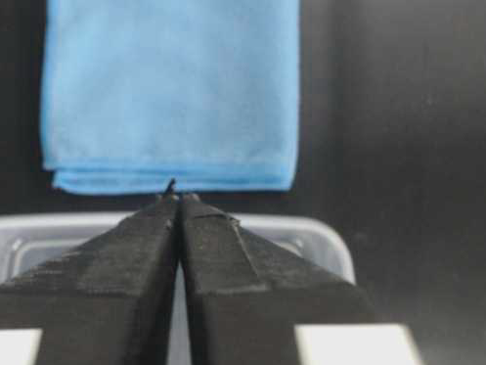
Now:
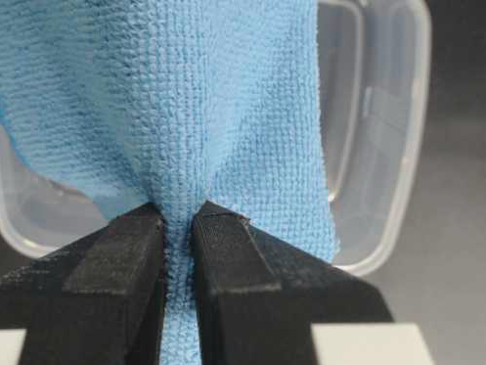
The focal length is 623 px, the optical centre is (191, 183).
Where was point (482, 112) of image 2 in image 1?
[429, 334]
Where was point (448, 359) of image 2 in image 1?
out of view
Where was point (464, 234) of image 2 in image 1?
out of view
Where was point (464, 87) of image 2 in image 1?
[406, 312]
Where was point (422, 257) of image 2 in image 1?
out of view
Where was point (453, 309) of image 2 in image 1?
out of view
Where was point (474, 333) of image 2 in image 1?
out of view
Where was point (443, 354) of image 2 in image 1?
out of view
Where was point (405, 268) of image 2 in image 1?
out of view
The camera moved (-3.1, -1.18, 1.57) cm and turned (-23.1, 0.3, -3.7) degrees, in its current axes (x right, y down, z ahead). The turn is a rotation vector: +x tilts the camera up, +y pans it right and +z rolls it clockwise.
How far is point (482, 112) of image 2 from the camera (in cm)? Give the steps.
Same point in image 1: (429, 334)
Lens distortion: small
Corrected for the turn = (429, 334) rotated by (23.1, -0.3, 3.7) degrees = (419, 94)
Shift in x = 419 - 482 = -63 px
Pixels from centre = 419 - 191 = 228 px
Depth = (focal length * move right - pixels from centre * move ahead) / shift = (623 * (-3.1) - 228 * 1.57) / (-63) = (-1931.3 - 357.96) / (-63) = -2289.26 / (-63) = 36.3 cm
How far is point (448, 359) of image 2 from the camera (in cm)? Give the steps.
Same point in image 1: out of view, so can't triangulate
Depth by eye ~ 40.2 cm
